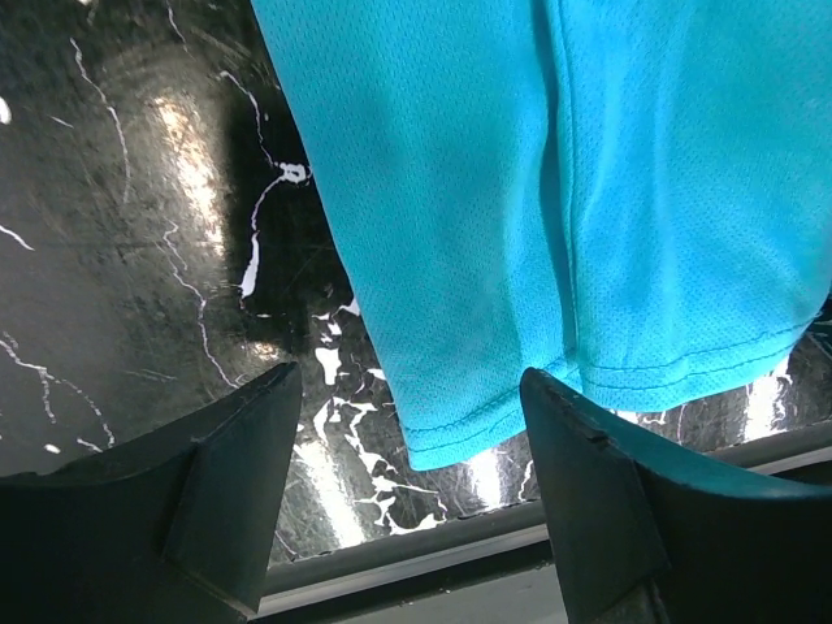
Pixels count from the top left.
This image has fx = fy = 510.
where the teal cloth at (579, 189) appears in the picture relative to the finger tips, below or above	above
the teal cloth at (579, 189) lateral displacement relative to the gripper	4 centimetres to the right
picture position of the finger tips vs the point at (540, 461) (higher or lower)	higher
